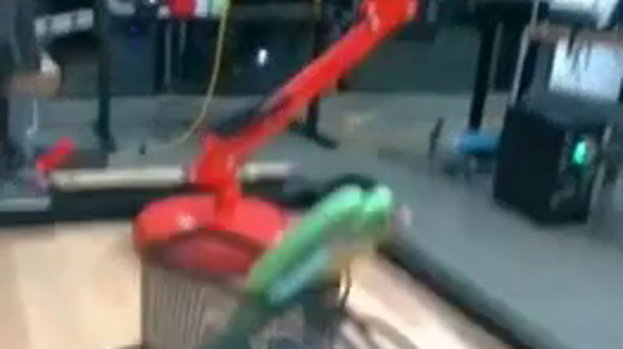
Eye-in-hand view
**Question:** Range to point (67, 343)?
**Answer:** 502 mm

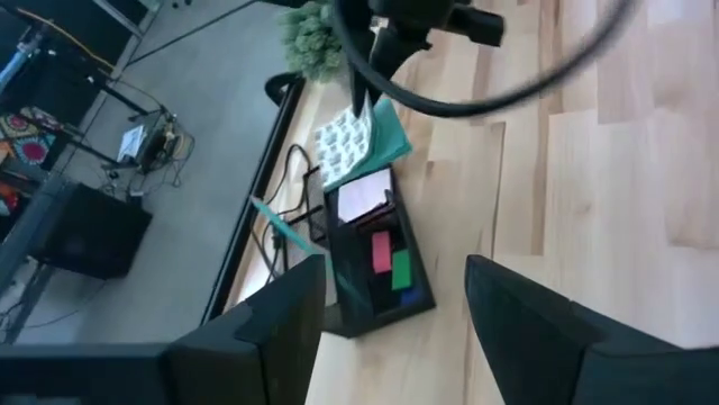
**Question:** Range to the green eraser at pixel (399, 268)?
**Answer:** 376 mm

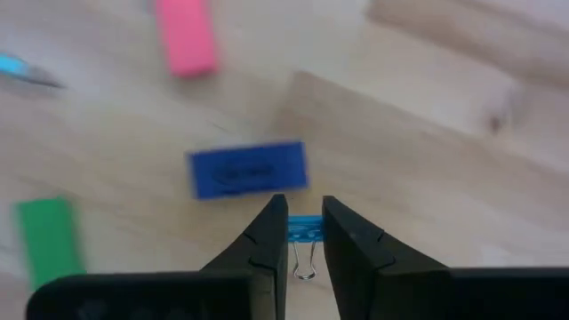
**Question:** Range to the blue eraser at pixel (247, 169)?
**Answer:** 127 mm

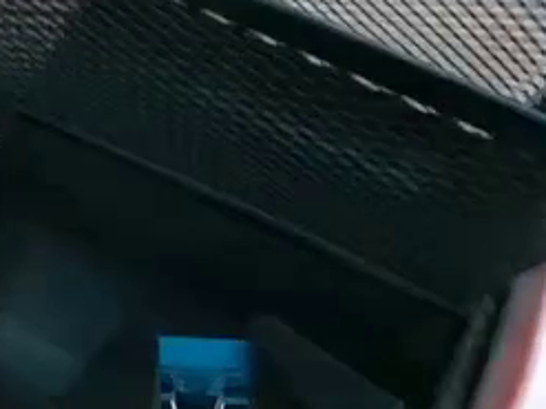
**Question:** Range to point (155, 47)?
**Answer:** 96 mm

